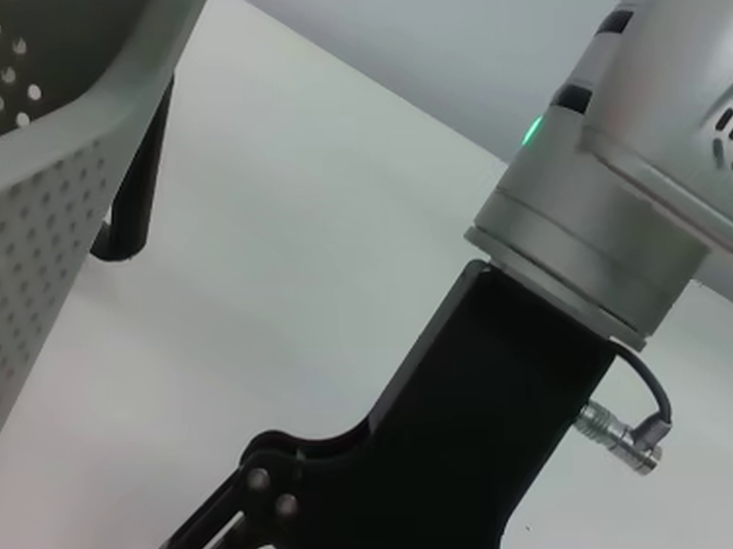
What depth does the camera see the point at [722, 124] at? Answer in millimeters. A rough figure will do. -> About 240mm
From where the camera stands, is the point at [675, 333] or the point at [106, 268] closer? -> The point at [106, 268]
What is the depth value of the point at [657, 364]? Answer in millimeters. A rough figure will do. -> About 695mm
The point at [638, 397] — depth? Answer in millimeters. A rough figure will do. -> About 643mm
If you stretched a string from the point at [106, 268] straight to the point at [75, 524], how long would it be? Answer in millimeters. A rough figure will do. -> About 152mm
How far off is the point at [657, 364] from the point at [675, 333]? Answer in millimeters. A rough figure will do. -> About 57mm
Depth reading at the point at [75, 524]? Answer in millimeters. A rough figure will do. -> About 378mm
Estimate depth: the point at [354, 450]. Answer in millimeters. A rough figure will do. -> About 292mm
